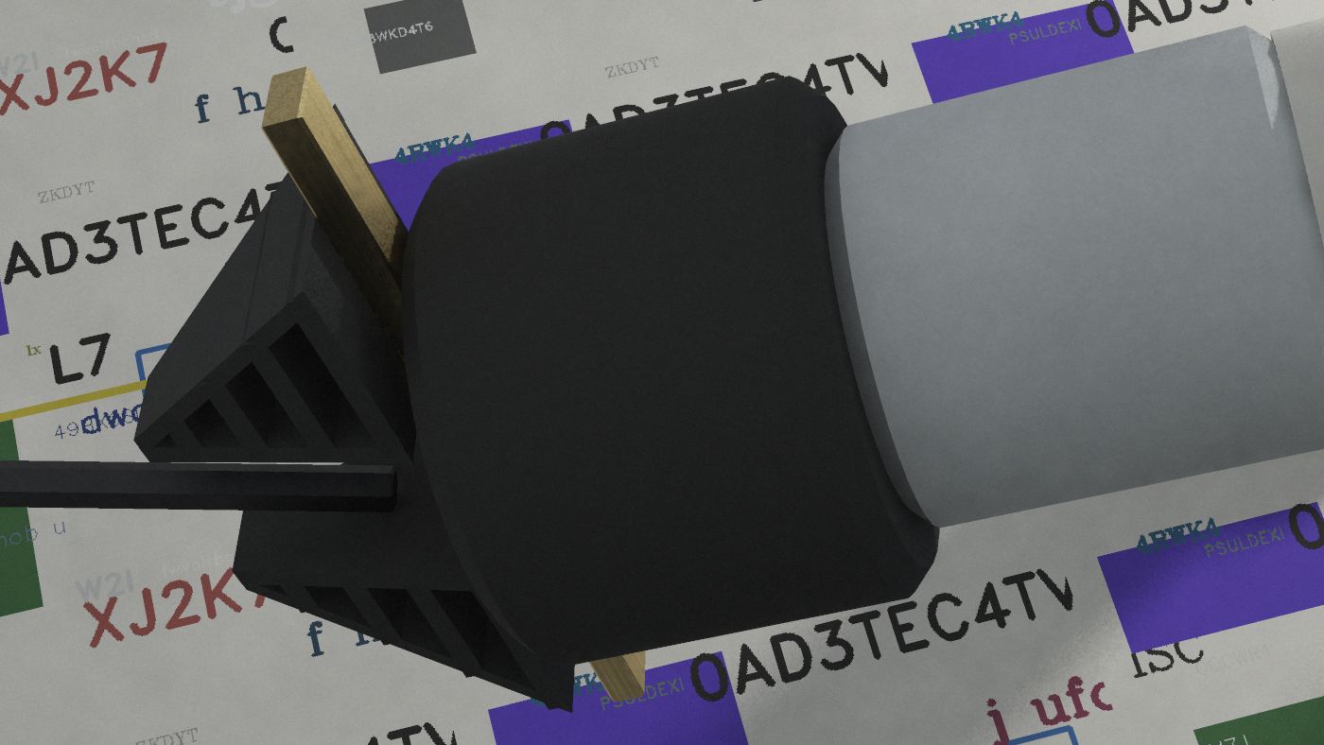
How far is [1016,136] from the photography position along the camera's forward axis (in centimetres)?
32.0

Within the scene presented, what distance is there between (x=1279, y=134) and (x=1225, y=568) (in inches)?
19.18

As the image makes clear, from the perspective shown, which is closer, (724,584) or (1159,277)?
(1159,277)

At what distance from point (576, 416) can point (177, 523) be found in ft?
1.585

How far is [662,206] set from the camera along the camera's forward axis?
12.65 inches

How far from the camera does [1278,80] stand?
313 millimetres

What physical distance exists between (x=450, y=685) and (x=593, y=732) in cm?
4.7

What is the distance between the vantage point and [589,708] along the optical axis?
0.752 metres

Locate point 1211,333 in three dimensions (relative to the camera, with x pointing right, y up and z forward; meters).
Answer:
(0.071, 0.005, 0.308)

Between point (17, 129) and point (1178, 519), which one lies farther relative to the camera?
point (17, 129)

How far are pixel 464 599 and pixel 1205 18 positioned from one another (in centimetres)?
55.7

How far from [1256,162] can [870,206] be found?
0.050 m

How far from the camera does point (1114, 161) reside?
1.023 feet

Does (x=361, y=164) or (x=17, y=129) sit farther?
(x=17, y=129)

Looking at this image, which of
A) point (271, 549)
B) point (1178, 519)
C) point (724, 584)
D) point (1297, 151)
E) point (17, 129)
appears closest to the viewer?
point (1297, 151)

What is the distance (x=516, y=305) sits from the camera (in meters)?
0.322

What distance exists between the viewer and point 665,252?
318mm

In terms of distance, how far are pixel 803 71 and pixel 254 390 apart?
20.71 inches

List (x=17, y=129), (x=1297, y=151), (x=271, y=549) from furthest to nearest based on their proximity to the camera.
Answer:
(x=17, y=129) > (x=271, y=549) > (x=1297, y=151)

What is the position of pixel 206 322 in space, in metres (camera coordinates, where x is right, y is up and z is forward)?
(-0.066, 0.007, 0.350)

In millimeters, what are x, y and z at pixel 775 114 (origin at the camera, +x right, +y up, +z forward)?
(16, 35, 327)

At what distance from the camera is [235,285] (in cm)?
34.6

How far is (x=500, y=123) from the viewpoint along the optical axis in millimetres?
841
